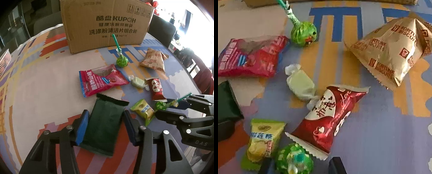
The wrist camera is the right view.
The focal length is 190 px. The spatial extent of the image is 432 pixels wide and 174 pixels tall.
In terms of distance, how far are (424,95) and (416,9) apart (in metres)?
0.126

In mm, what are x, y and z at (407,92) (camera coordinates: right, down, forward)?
(68, 3, 146)

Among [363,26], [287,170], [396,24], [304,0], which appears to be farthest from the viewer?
[304,0]

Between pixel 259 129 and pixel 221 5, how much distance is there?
10.79 inches

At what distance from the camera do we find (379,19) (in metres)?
0.197

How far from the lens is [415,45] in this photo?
0.422 feet

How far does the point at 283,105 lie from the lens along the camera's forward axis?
0.154 metres

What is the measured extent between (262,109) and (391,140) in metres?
0.108

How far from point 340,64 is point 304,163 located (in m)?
0.094

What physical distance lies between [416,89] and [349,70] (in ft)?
0.199

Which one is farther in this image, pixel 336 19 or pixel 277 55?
pixel 336 19

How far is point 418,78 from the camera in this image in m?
0.152

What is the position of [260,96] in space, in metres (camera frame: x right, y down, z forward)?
(-0.057, 0.008, 0.162)

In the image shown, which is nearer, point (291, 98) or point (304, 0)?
point (291, 98)

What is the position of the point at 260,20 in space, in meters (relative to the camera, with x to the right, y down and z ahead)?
(-0.081, -0.089, 0.226)

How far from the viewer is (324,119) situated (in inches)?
4.80

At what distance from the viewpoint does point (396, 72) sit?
0.126 metres

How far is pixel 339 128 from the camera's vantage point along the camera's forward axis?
137mm

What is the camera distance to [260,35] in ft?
0.679

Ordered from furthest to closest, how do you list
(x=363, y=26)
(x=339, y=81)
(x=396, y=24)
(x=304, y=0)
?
(x=304, y=0) → (x=363, y=26) → (x=339, y=81) → (x=396, y=24)

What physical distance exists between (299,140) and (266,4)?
0.204 meters

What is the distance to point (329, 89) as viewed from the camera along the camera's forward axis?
0.445 ft

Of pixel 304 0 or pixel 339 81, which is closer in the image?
pixel 339 81
